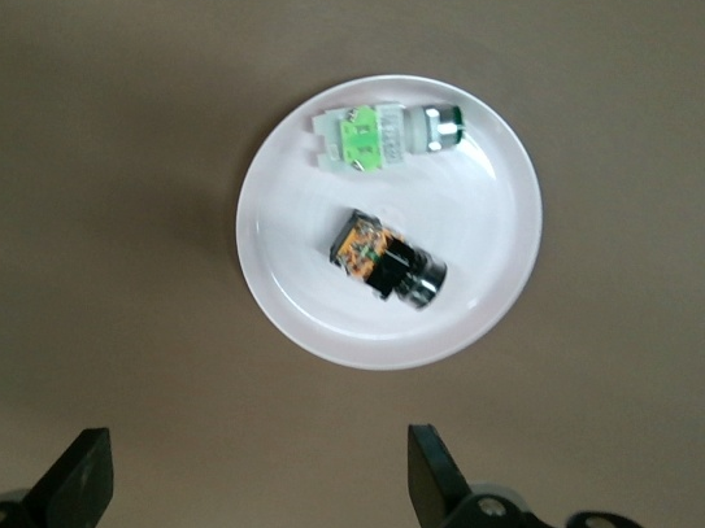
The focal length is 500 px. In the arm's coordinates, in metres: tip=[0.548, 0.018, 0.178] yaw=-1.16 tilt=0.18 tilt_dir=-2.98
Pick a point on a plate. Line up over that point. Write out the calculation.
Plate: at (464, 204)
Where the gripper would land: (284, 269)
Offset right in the picture ≈ 0.112 m
Offset up in the picture ≈ 0.042 m
Picture right, in the arm's axes = (cos(yaw), sin(yaw)) = (cos(-1.16), sin(-1.16)) = (0.399, -0.917)
Picture up, in the arm's axes = (-sin(yaw), cos(yaw)) = (0.917, 0.399)
Move = offset right × picture right + offset up × picture up = 0.112 × (0.399, -0.917) + 0.042 × (0.917, 0.399) = (0.083, -0.086) m
New position = tip + move = (0.548, 0.018) + (0.083, -0.086) = (0.631, -0.068) m
Length of the move = √(0.083² + (-0.086)²) = 0.120 m
Lined up already (within 0.02 m)? 0.120 ≥ 0.02, so no
